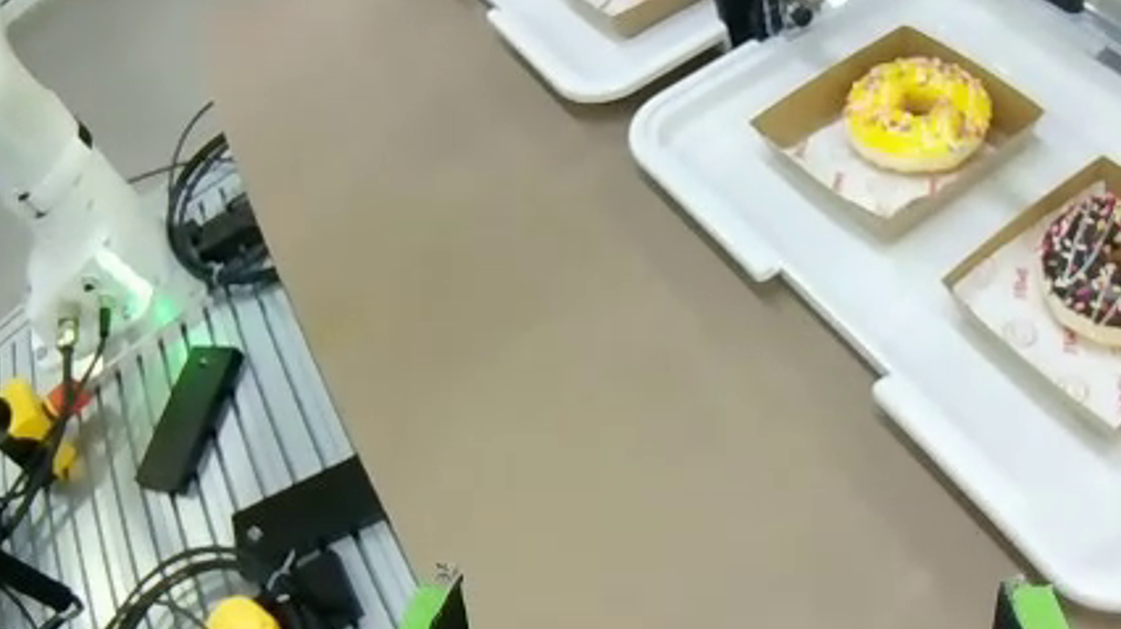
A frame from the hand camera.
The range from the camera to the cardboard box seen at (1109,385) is 47.7 cm.
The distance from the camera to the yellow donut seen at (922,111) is 59.9 cm.
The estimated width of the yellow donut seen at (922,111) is 9.2 cm.
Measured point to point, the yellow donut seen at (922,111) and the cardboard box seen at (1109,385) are 22.4 cm apart.
